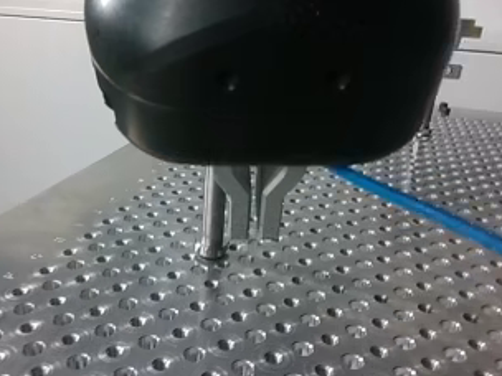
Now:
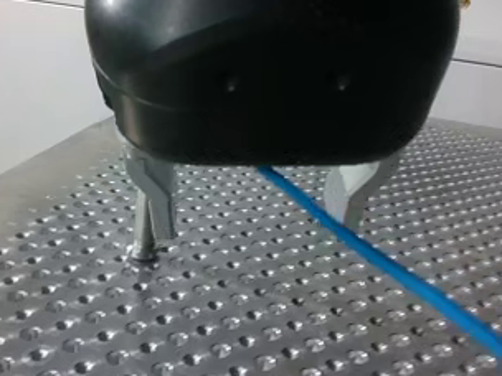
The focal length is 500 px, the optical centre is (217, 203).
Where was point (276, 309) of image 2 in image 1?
[358, 306]
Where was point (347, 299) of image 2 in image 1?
[435, 295]
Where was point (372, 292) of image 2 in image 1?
[461, 288]
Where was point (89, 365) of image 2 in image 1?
[167, 361]
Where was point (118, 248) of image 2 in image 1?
[185, 246]
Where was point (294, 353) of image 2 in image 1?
[384, 352]
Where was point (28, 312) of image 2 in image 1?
[102, 309]
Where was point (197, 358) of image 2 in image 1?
[278, 356]
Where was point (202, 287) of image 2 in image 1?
[275, 284]
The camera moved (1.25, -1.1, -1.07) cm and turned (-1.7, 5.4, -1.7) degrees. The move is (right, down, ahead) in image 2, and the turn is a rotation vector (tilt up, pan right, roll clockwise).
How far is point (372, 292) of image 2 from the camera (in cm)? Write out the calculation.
Same point in image 1: (461, 288)
Lens distortion: small
Corrected for the turn = (461, 288) rotated by (1.7, -5.4, 1.7) degrees = (402, 276)
Shift in x = 402 - 372 = 30 px
Pixels from centre = 402 - 217 = 185 px
Depth = (focal length * move right - pixels from centre * move ahead) / shift = (500 * 1.25 - 185 * (-1.07)) / 30 = (625 - (-197.95)) / 30 = 822.95 / 30 = 27.4 cm
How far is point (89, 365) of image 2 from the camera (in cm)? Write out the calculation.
Same point in image 1: (167, 361)
Lens distortion: small
Corrected for the turn = (167, 361) rotated by (1.7, -5.4, 1.7) degrees = (115, 345)
Shift in x = 115 - 89 = 26 px
Pixels from centre = 115 - 217 = -102 px
Depth = (focal length * move right - pixels from centre * move ahead) / shift = (500 * 1.25 - (-102) * (-1.07)) / 26 = (625 - 109.14) / 26 = 515.86 / 26 = 19.8 cm
